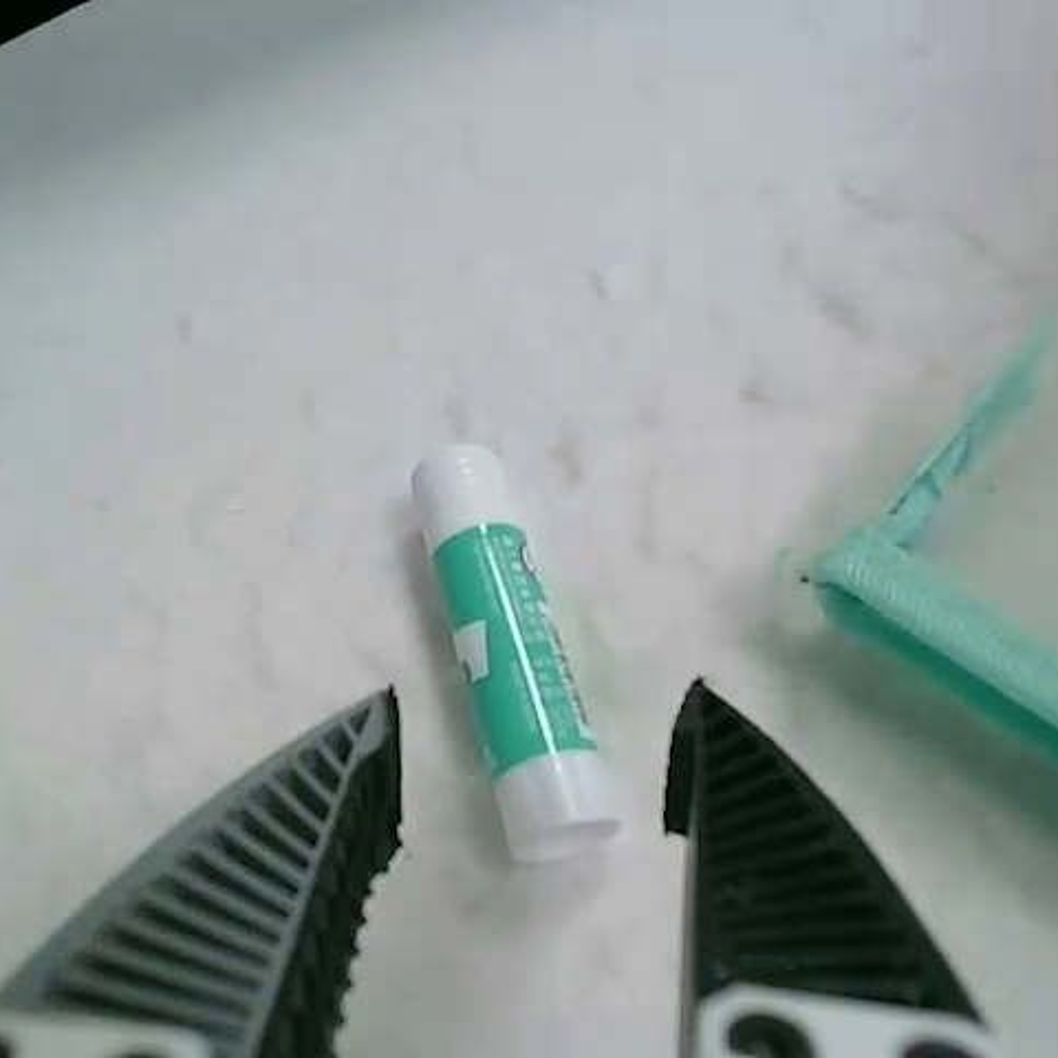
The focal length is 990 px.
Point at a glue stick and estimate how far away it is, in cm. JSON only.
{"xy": [512, 649], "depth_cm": 19.1}
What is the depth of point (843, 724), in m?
0.18
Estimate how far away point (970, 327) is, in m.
0.21
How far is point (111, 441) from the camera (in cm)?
27.0
